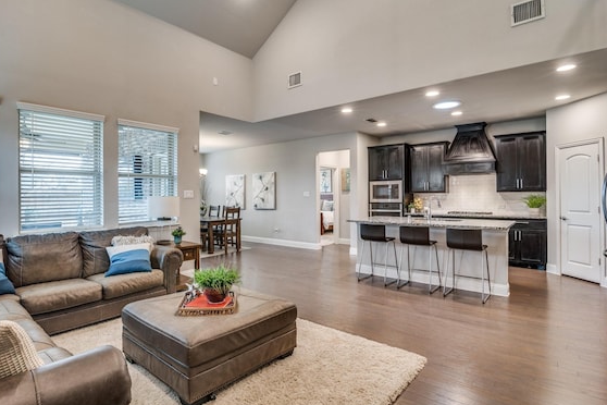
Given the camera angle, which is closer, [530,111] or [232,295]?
[232,295]

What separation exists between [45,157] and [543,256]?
7730mm

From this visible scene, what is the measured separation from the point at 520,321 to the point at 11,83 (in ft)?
20.5

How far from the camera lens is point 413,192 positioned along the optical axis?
7.74m

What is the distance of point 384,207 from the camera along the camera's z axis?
25.6ft

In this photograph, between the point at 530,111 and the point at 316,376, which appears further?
the point at 530,111

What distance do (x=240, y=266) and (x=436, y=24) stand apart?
16.2ft

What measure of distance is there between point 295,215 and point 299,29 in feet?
14.4

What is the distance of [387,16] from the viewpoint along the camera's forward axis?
15.6 feet

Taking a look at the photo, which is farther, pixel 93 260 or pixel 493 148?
pixel 493 148

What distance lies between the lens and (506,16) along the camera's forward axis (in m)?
3.92

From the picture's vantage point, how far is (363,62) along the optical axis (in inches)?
198

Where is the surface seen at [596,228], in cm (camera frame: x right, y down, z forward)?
(425, 37, 508)

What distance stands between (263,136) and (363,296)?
5.03 meters

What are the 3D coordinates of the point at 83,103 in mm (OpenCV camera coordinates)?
(-2970, -1326, 4276)

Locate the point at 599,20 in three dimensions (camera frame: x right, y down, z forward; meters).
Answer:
(2.98, -1.84, 3.48)

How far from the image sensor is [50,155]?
4007 millimetres

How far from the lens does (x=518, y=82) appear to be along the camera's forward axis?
444 centimetres

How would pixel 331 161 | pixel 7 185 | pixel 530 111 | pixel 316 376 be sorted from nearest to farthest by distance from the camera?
pixel 316 376 → pixel 7 185 → pixel 530 111 → pixel 331 161

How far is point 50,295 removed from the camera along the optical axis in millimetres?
2938

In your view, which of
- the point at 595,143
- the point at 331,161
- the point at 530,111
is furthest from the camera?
the point at 331,161

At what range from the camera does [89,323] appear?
3.22 m

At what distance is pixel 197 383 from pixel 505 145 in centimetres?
672
